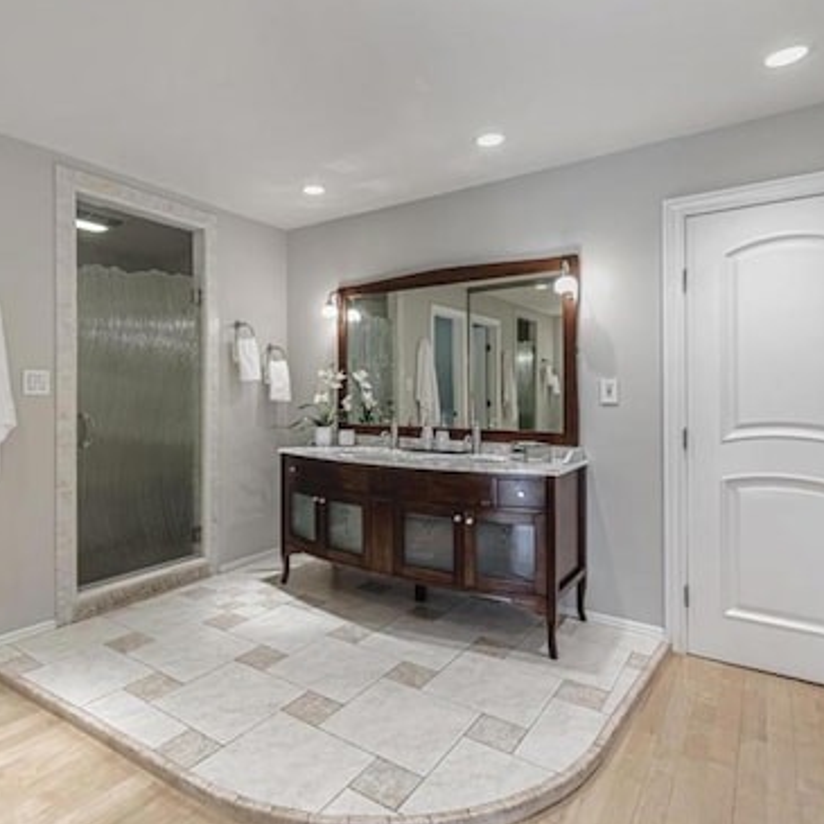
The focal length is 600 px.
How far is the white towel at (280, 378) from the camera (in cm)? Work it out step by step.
Edges: (273, 354), (276, 402)
Real span ≈ 33.5 cm
Apparent span = √((276 − 273)² + (402 − 354)²) = 48 px
Depth = focal length × real span / apparent span = 600 × 33.5 / 48 = 418.8 cm
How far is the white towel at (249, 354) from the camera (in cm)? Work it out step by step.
Edges: (246, 333), (249, 382)
Real span ≈ 32.6 cm
Apparent span = √((249 − 246)² + (382 − 333)²) = 49 px
Depth = focal length × real span / apparent span = 600 × 32.6 / 49 = 399.2 cm
